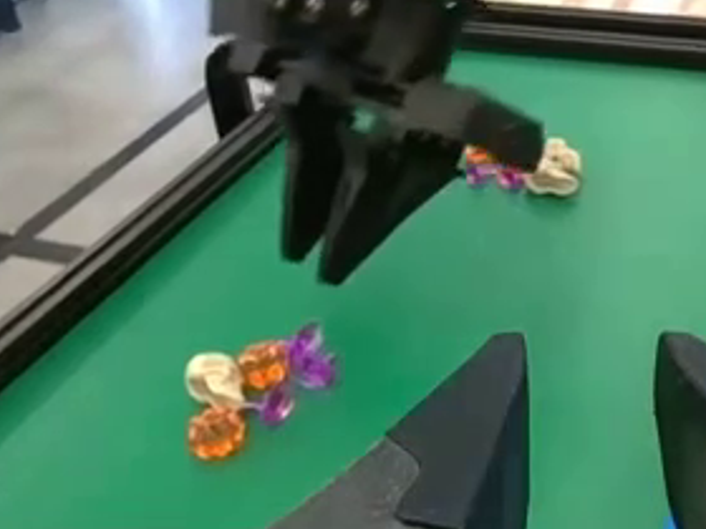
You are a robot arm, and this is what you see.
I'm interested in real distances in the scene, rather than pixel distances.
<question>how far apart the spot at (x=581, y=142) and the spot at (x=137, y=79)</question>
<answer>about 2764 mm</answer>
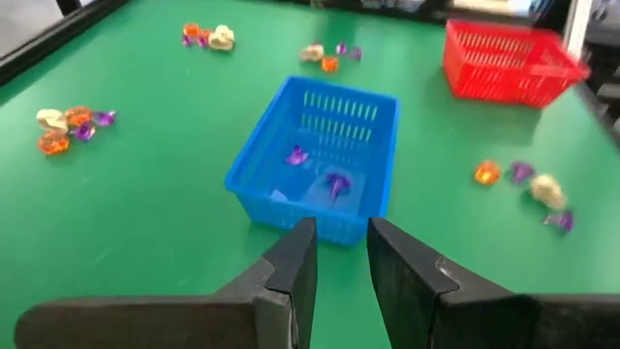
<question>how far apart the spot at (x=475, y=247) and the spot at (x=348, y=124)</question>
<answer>about 165 mm</answer>
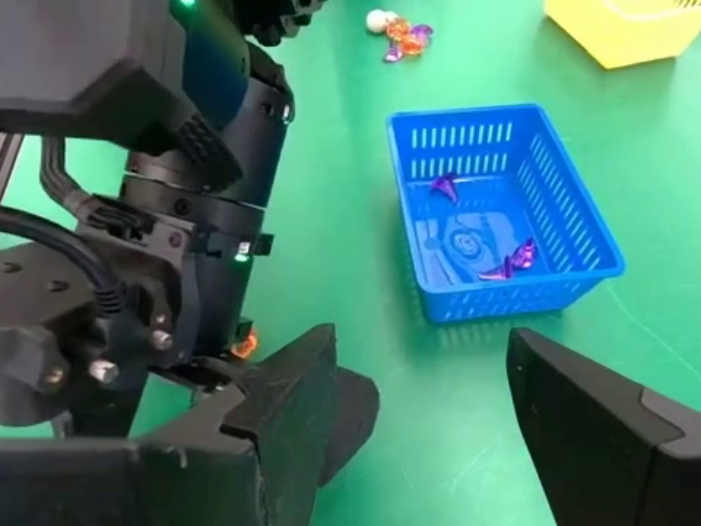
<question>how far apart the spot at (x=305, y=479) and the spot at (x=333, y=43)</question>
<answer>about 503 mm</answer>
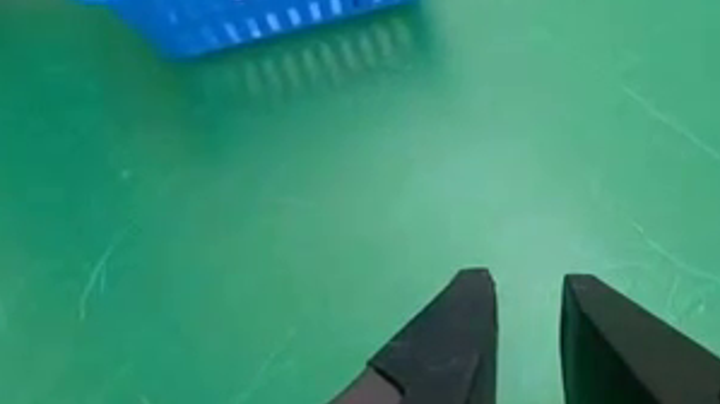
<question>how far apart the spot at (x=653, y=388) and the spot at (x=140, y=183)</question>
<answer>about 214 mm</answer>
